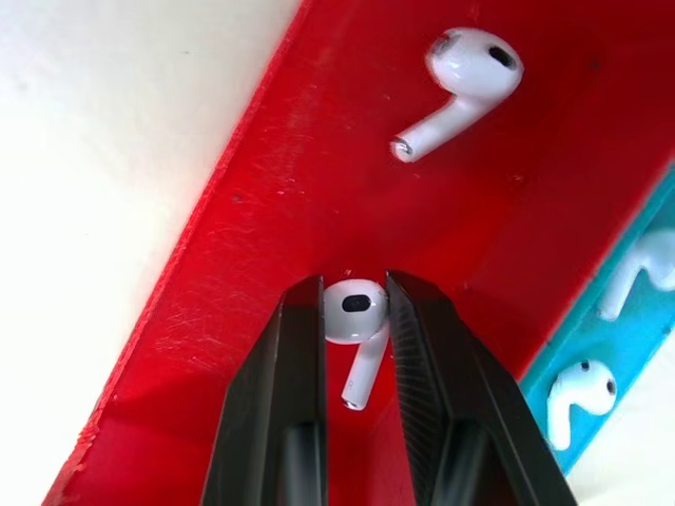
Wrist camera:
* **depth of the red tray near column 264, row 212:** 107 millimeters
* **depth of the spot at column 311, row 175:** 107 millimeters
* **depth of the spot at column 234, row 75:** 99 millimeters
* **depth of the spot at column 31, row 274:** 109 millimeters
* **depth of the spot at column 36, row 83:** 95 millimeters
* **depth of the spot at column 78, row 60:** 95 millimeters
